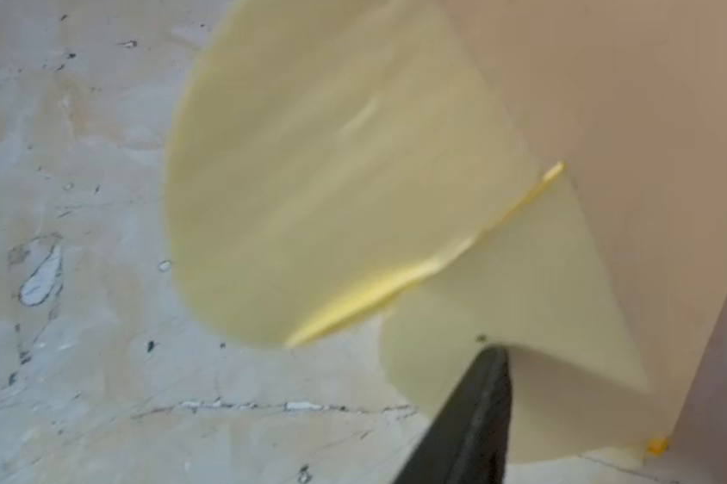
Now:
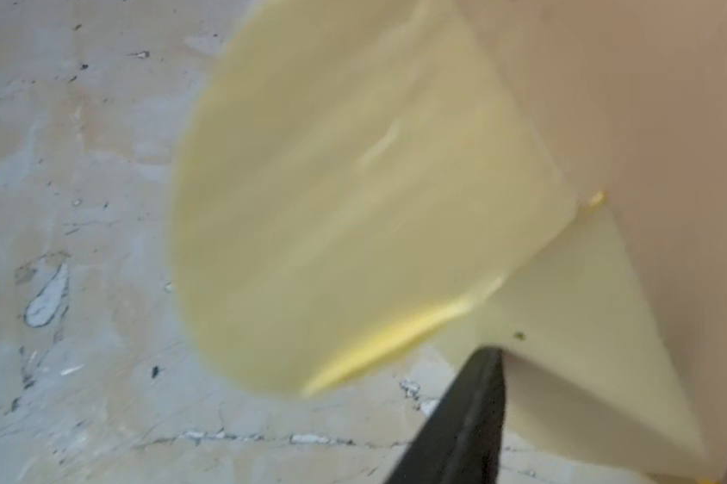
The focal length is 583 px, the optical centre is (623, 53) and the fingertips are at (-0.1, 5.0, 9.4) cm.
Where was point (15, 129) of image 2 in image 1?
[3, 116]
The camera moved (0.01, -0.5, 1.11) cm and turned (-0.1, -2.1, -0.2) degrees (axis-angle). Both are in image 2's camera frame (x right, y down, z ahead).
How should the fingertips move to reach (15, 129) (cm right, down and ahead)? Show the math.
Same point in image 1: (3, 116)
Lens distortion: small
Without the rotation = (3, 116) rotated by (0.1, 2.1, 0.2) degrees = (47, 111)
Parallax in x = 47 - 15 = 32 px
Pixels from centre = 47 - 623 = -576 px
Depth = (focal length · move right - pixels from centre · move ahead) / parallax = (583 · 0.01 - (-576) · 1.11) / 32 = (5.83 - (-639.36)) / 32 = 645.19 / 32 = 20.2 cm
Right of the camera ≈ -21.3 cm
Down from the camera ≈ 2.5 cm
From the fingertips = (right, down, depth) - fingertips = (-21.3, 2.5, 20.2) - (-0.1, 5.0, 9.4) = (-21.2, -2.5, 10.8) cm
Is that point where the fingertips would close? no
